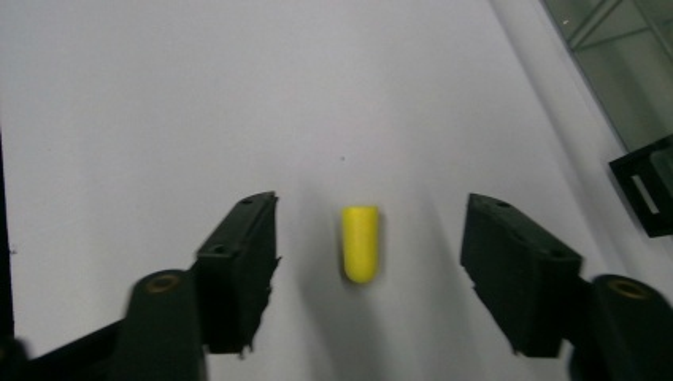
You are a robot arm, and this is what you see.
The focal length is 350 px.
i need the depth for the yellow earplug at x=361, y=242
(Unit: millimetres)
approximately 111 millimetres
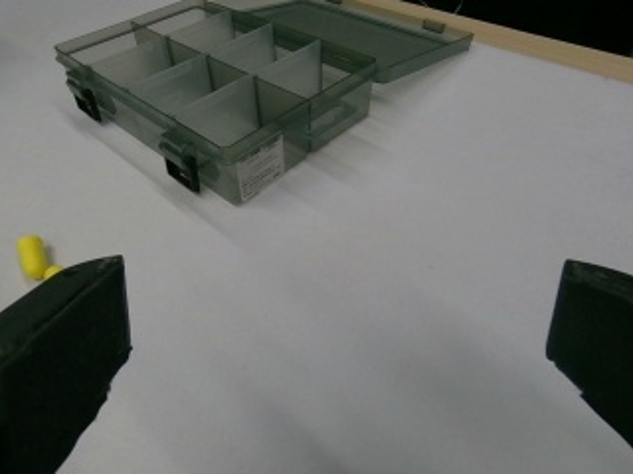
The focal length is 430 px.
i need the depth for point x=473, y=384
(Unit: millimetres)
approximately 177 millimetres
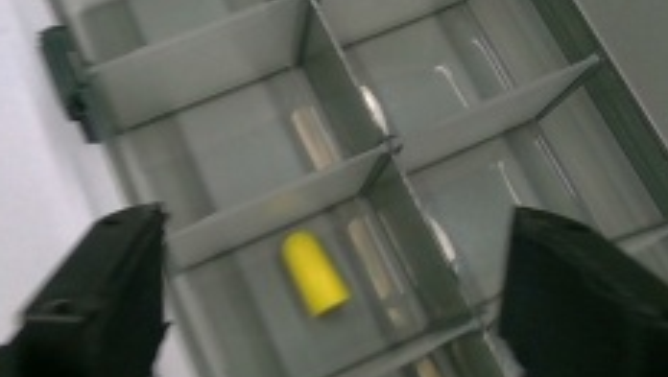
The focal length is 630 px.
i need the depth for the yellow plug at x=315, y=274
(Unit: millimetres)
approximately 176 millimetres
